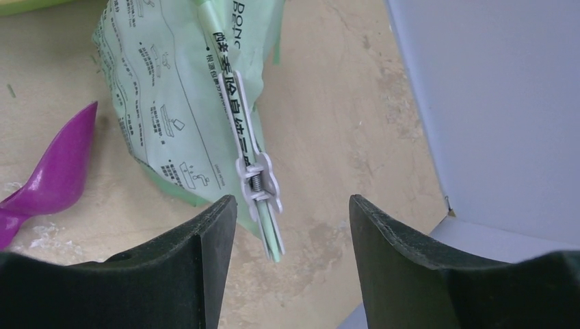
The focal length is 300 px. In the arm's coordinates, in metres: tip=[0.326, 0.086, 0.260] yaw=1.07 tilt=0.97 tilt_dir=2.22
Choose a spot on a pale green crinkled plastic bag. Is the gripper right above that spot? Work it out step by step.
Pale green crinkled plastic bag: pixel (160, 61)
Spot straight below the gripper: (246, 188)
Gap right in the picture ≈ -0.048 m
Gap up in the picture ≈ 0.089 m
Picture right, in the arm's axes = (cos(yaw), sin(yaw)) = (cos(1.07), sin(1.07)) = (0.480, 0.877)
Picture up, in the arm's axes = (-sin(yaw), cos(yaw)) = (-0.877, 0.480)
Move = gap right × picture right + gap up × picture up = -0.048 × (0.480, 0.877) + 0.089 × (-0.877, 0.480) = (-0.101, 0.001) m
New position = tip + move = (0.326, 0.086) + (-0.101, 0.001) = (0.225, 0.087) m
Length of the move = √((-0.101)² + 0.001²) = 0.101 m
Lined up (within 0.02 m)? 0.101 ≥ 0.02, so no
